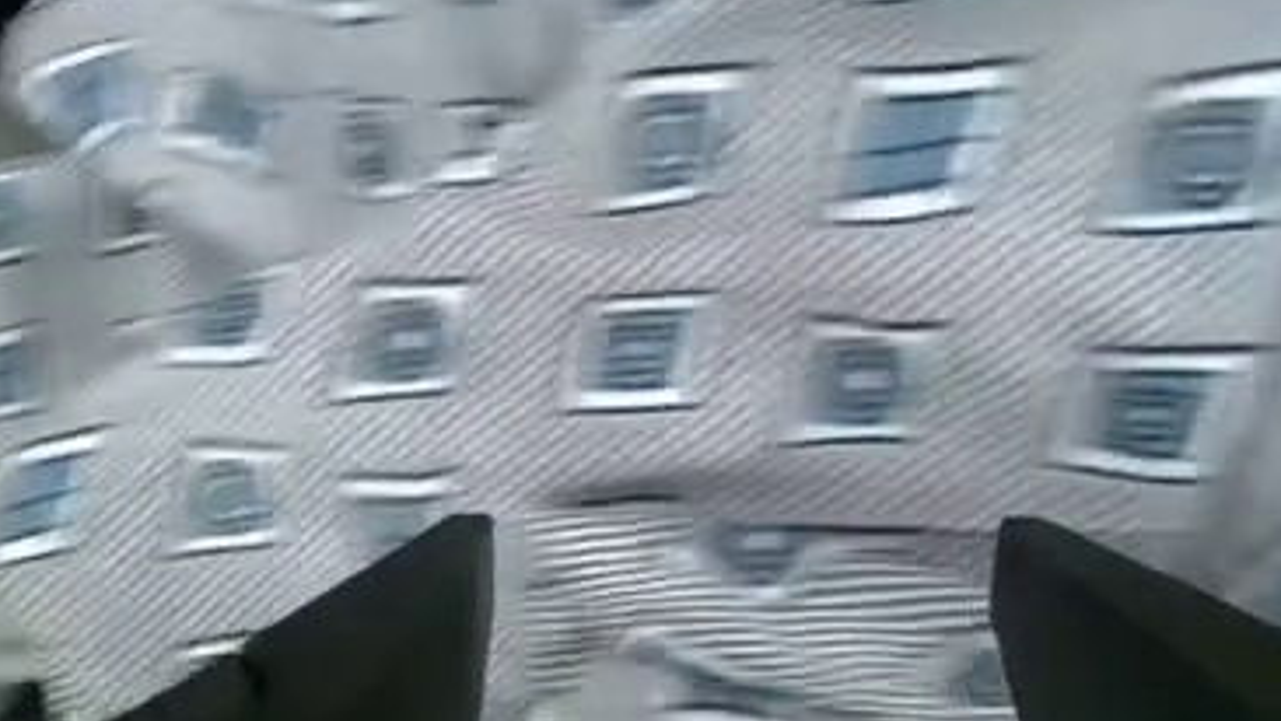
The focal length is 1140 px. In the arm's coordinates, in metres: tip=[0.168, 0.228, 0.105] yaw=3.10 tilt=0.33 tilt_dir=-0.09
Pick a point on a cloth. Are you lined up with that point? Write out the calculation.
Cloth: pixel (922, 257)
Where the gripper would land: (802, 454)
Offset right in the image ≈ 0.011 m
Offset up in the image ≈ 0.023 m
Image right, in the arm's axes = (cos(yaw), sin(yaw)) = (cos(3.10), sin(3.10)) = (-0.999, 0.042)
Image up, in the arm's axes = (-sin(yaw), cos(yaw)) = (-0.042, -0.999)
Move = offset right × image right + offset up × image up = 0.011 × (-0.999, 0.042) + 0.023 × (-0.042, -0.999) = (-0.012, -0.023) m
New position = tip + move = (0.168, 0.228) + (-0.012, -0.023) = (0.156, 0.205) m
Distance to move = √((-0.012)² + (-0.023)²) = 0.026 m
Lined up (within 0.02 m)? 0.026 ≥ 0.02, so no
